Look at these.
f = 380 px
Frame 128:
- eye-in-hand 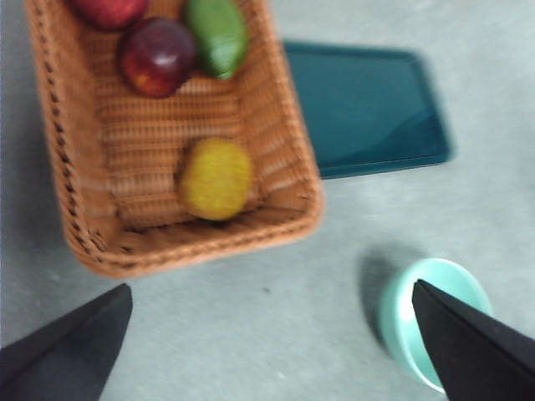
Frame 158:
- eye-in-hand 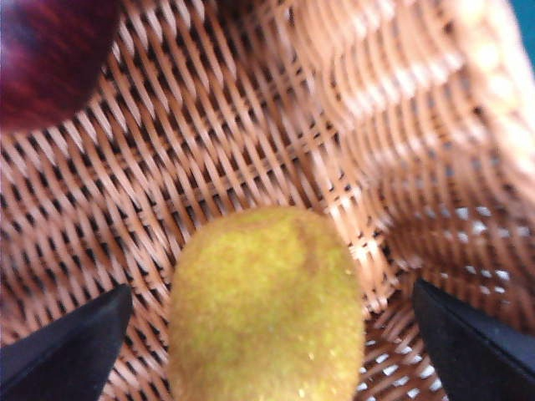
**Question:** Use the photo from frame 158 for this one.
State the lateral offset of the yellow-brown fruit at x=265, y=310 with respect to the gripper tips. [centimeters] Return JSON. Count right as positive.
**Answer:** {"right_cm": -0.3}

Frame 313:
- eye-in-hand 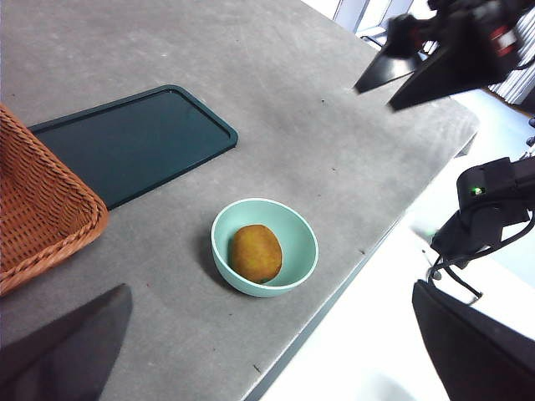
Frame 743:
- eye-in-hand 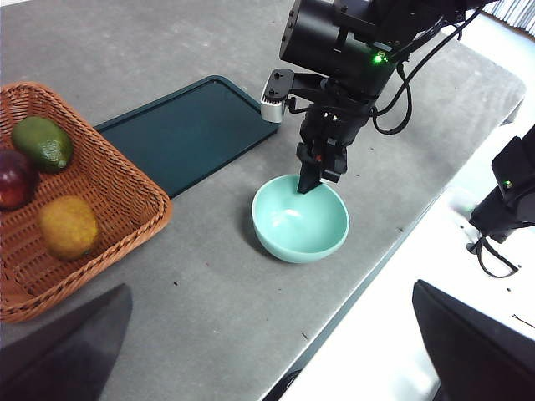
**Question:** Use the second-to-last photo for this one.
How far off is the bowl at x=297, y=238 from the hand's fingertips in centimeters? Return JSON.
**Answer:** {"estimate_cm": 33.0}

